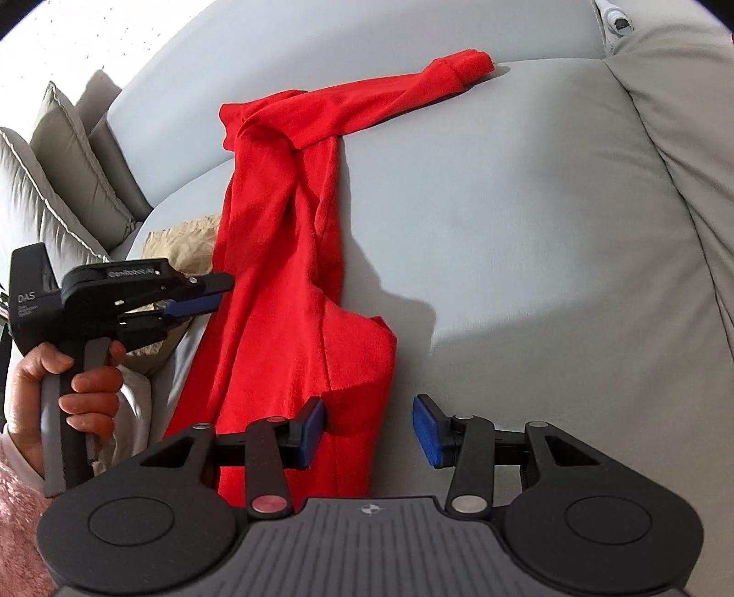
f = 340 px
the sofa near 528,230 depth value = 197 mm
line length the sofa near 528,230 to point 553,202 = 31 mm
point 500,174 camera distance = 225 mm
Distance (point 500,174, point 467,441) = 210 mm
